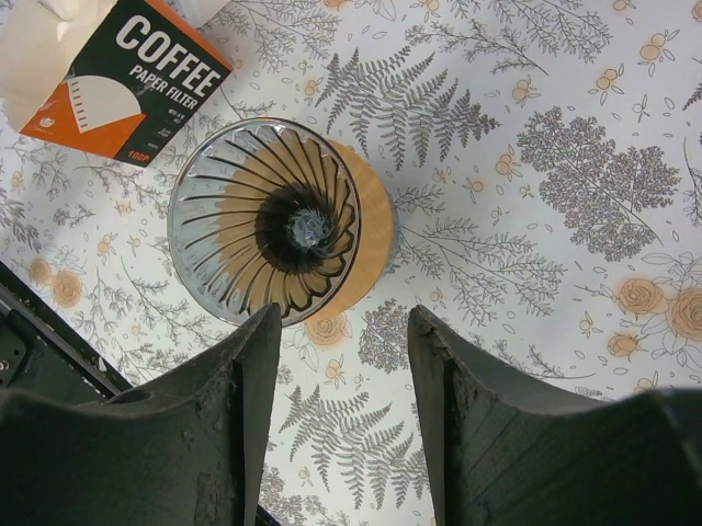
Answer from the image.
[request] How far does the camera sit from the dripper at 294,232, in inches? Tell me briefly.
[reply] The dripper at 294,232 sits 11.7 in from the camera.
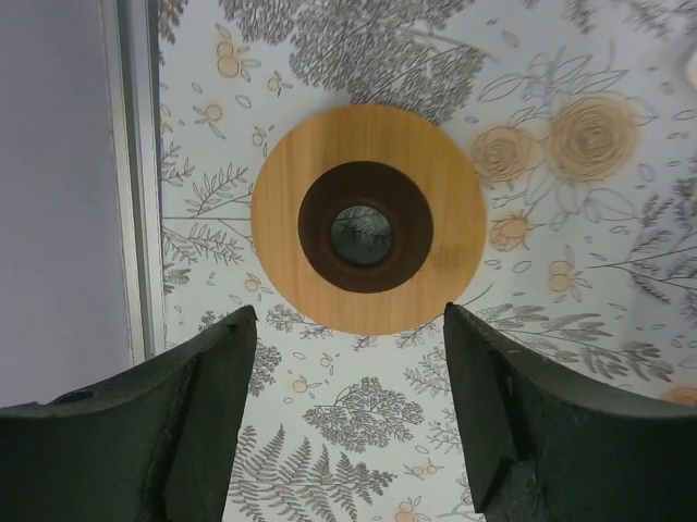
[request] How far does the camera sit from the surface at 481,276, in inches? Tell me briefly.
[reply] The surface at 481,276 sits 9.0 in from the camera.
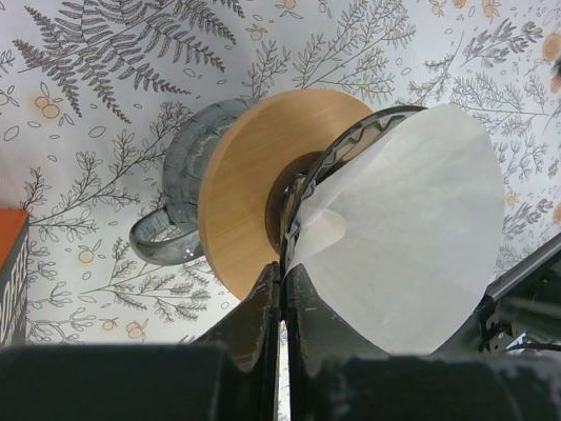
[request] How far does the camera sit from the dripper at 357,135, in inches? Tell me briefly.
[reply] The dripper at 357,135 sits 5.6 in from the camera.
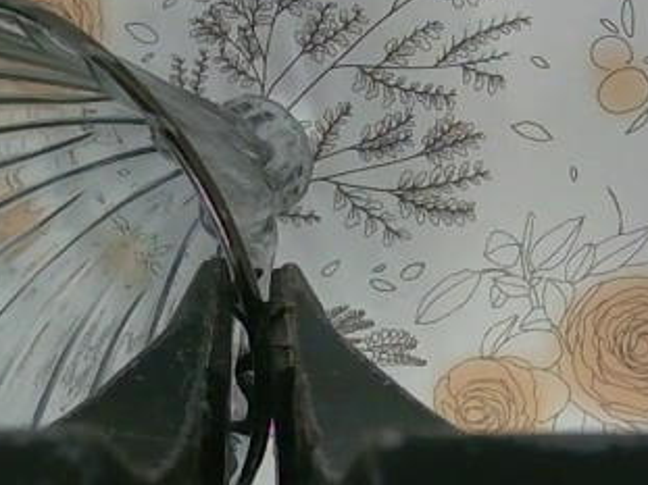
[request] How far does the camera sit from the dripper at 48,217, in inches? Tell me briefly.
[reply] The dripper at 48,217 sits 8.1 in from the camera.
